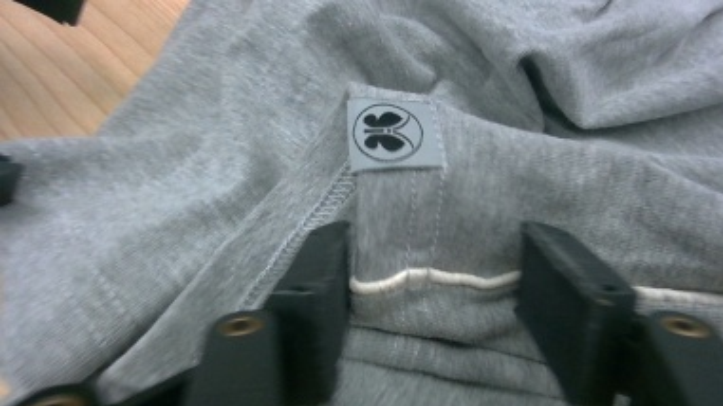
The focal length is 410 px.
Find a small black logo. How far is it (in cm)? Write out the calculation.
Position in the image: (386, 129)
Edges: (353, 133), (422, 133)
Apparent size = 422 − 353 = 69 px
Real size ≈ 1.6 cm
Depth = focal length × real size ÷ apparent size = 410 × 1.6 ÷ 69 = 9.5 cm
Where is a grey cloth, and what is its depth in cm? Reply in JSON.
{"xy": [619, 107], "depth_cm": 14.3}
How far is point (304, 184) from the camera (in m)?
0.10
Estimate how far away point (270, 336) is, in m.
0.06
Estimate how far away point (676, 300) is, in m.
0.10
